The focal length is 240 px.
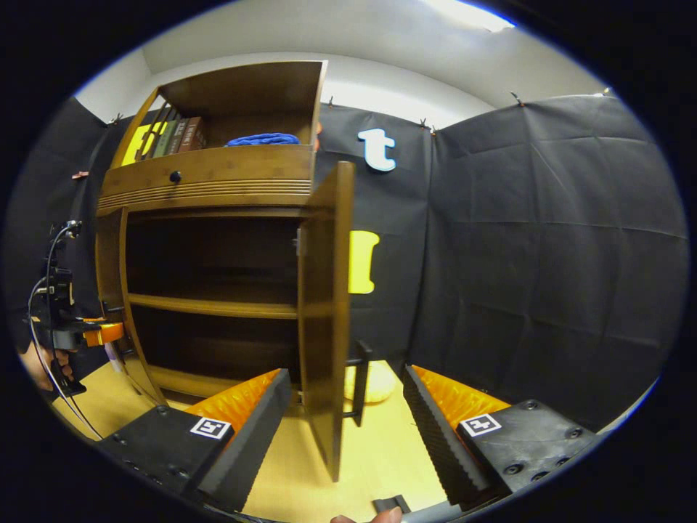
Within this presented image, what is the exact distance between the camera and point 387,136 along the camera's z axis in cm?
110.6

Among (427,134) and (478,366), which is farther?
(427,134)

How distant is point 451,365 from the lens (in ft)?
3.036

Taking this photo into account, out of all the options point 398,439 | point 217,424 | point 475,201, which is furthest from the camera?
point 475,201

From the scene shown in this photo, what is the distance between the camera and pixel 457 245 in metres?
0.993

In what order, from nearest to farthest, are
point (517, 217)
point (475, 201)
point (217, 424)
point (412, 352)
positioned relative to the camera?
point (217, 424)
point (517, 217)
point (475, 201)
point (412, 352)

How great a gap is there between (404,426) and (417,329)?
73.7 cm

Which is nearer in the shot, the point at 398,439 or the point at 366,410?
the point at 398,439

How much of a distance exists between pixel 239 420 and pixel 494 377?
1002 mm

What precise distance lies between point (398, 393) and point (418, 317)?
0.596 meters

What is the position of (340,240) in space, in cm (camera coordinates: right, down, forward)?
(-0.6, -1.7, 16.6)

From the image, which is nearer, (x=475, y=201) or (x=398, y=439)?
(x=398, y=439)

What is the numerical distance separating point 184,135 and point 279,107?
400mm

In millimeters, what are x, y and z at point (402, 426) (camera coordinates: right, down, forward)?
(153, 515, 481)

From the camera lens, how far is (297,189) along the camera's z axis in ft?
1.363

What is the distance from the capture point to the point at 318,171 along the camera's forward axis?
39.11 inches

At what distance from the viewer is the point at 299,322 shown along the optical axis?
1.394ft

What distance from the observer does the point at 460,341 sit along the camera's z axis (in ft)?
2.985

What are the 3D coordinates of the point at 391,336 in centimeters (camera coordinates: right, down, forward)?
(23.4, 45.6, 117.5)

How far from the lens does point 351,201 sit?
166 millimetres

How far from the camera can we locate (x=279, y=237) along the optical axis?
821 mm

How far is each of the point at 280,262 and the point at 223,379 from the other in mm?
501

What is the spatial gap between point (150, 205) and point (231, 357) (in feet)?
2.007
